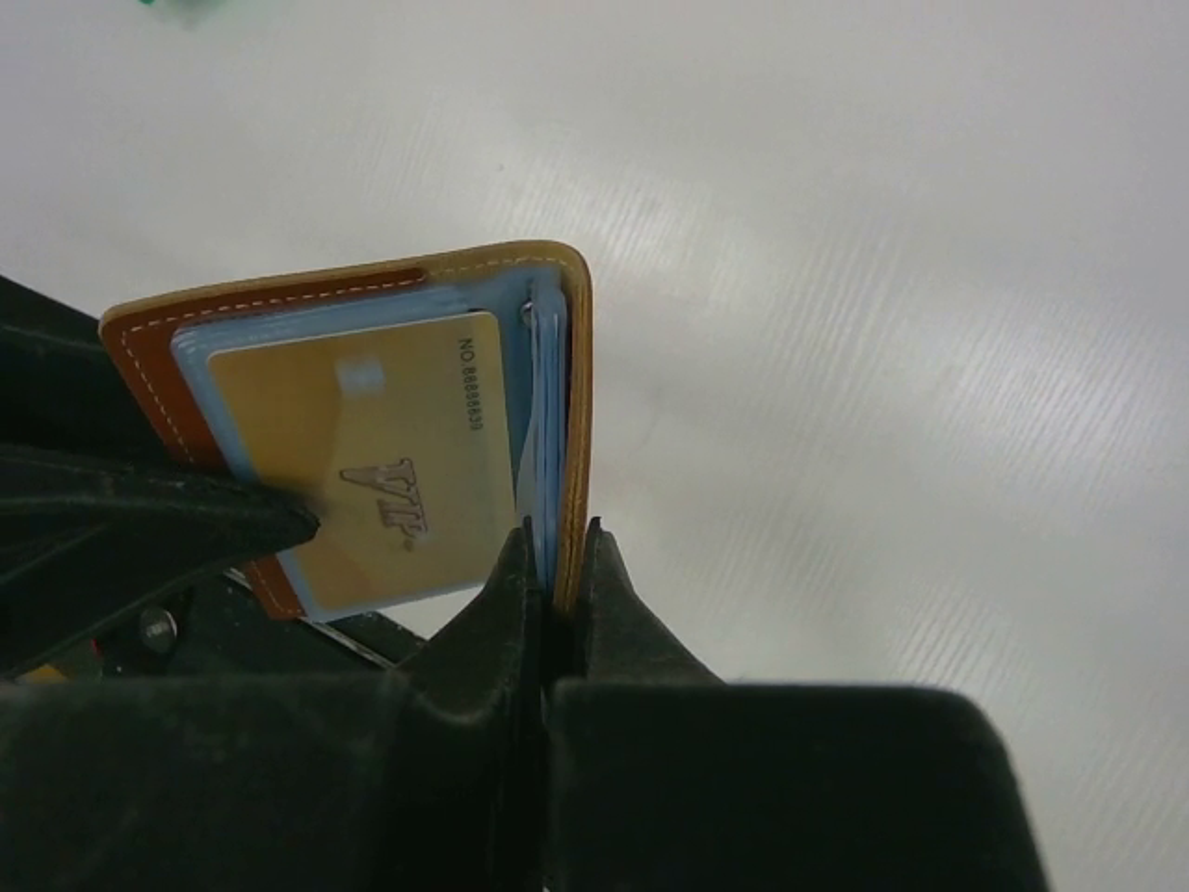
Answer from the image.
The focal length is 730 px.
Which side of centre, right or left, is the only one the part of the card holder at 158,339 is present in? left
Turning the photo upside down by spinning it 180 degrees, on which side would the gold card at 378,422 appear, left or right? right
